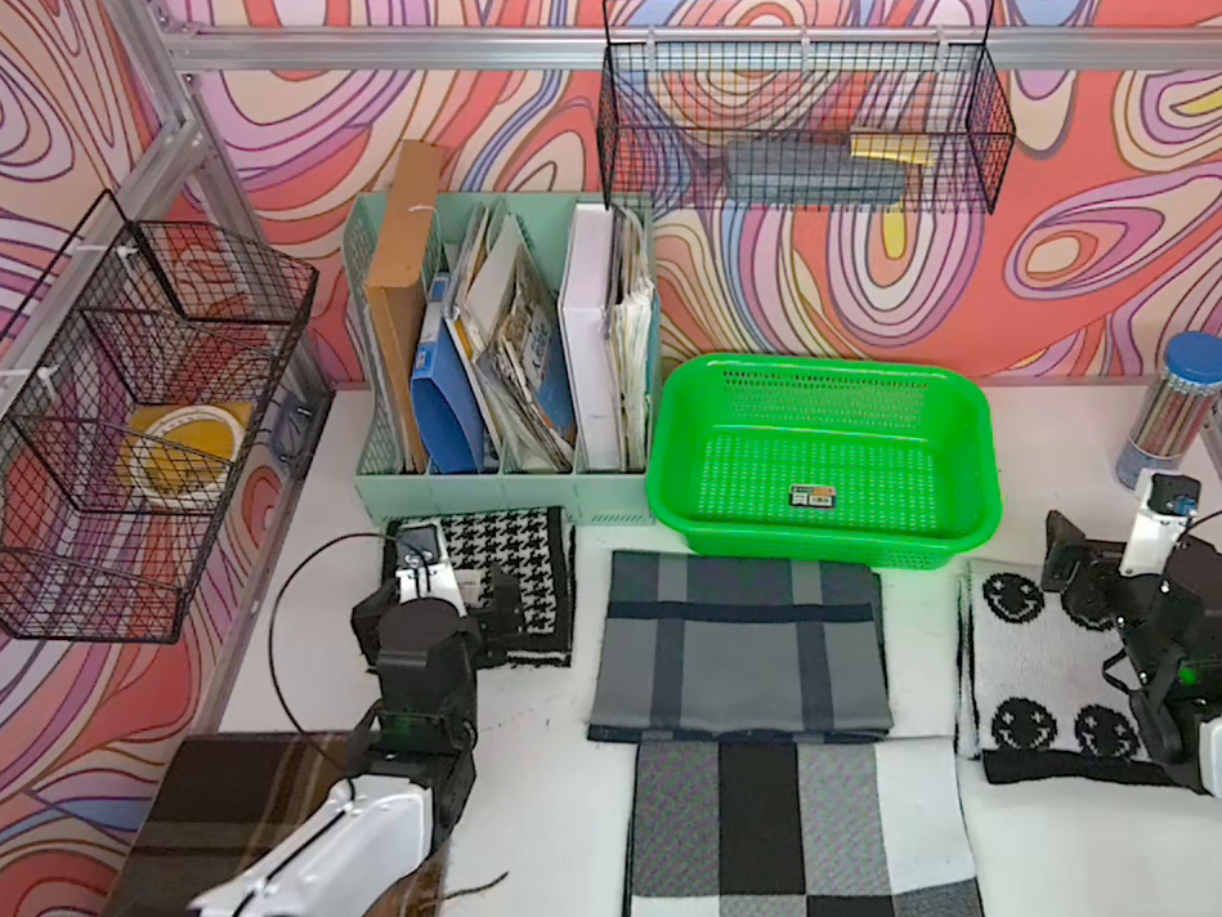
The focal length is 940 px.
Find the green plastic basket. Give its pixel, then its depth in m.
(769, 463), 1.143 m
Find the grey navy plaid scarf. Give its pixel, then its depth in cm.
(725, 647), 96.6 cm
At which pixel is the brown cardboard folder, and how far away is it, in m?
(403, 274), 0.860 m
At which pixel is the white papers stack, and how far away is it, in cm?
(605, 289), 95.3 cm
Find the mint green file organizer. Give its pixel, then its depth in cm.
(502, 350), 95.4 cm
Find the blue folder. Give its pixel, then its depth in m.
(448, 430), 0.984 m
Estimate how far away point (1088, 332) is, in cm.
121.7
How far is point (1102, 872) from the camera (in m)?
0.84
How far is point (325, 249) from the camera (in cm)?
108.4
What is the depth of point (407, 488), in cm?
103.8
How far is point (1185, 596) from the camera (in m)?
0.69
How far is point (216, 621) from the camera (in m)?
1.03
